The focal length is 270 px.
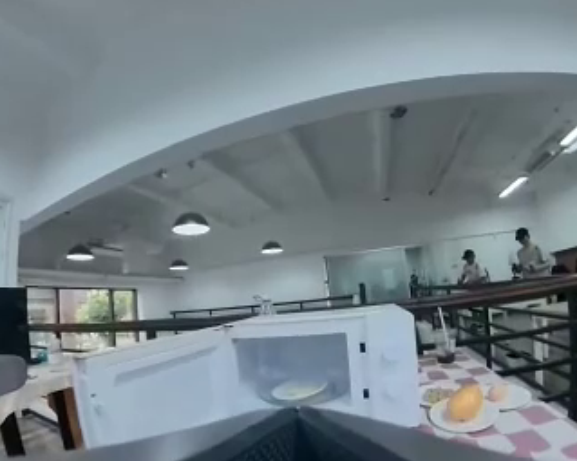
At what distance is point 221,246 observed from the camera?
195.16 inches

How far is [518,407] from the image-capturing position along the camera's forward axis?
0.403 metres

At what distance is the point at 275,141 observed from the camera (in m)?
3.392

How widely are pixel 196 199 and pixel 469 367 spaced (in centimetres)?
425.5

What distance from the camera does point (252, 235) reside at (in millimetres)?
4900

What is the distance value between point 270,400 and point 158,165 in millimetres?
1856

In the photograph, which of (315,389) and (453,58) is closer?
(315,389)

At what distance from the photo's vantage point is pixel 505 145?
3.326 meters

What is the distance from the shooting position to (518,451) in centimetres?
27.6

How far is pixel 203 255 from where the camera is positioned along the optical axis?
497.1cm

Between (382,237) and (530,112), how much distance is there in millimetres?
2851

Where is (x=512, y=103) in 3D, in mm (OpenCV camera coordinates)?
(2654, -1617, 2641)

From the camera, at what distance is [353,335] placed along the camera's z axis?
0.542 metres

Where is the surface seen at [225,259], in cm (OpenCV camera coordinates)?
(-115.4, 51.3, 489.0)

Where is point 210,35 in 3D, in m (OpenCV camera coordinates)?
(-0.560, -1.427, 1.781)

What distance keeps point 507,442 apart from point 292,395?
489 mm

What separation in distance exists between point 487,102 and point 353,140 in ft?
5.548

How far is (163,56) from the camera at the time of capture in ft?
6.199

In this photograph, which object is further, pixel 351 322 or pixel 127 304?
pixel 127 304

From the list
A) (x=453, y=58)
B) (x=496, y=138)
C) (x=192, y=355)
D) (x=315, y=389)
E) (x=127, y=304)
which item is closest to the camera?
(x=192, y=355)

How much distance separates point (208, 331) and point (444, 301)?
1.034m

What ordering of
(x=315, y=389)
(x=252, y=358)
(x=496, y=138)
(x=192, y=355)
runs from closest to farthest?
(x=192, y=355) < (x=315, y=389) < (x=252, y=358) < (x=496, y=138)
